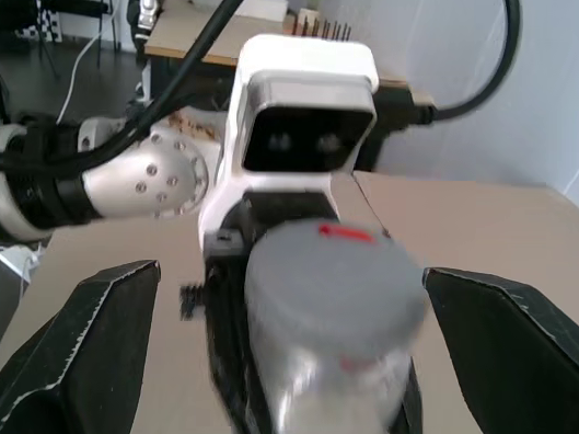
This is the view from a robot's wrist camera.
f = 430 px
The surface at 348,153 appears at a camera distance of 16 cm.
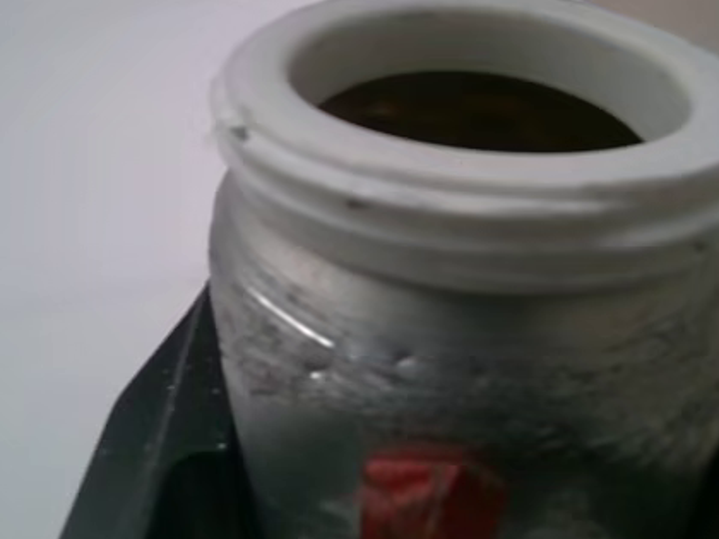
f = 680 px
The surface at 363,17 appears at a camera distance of 6 cm.
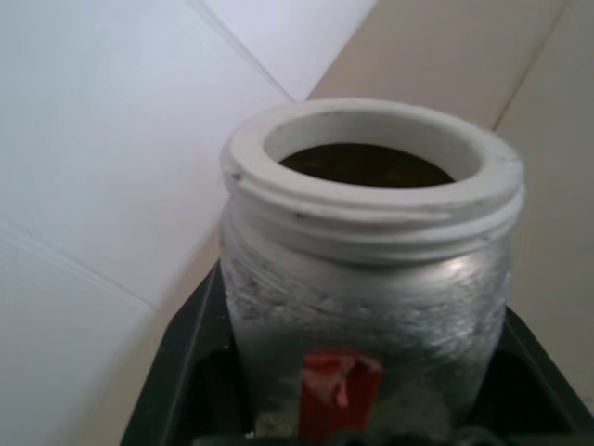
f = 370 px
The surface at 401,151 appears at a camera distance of 7 cm.
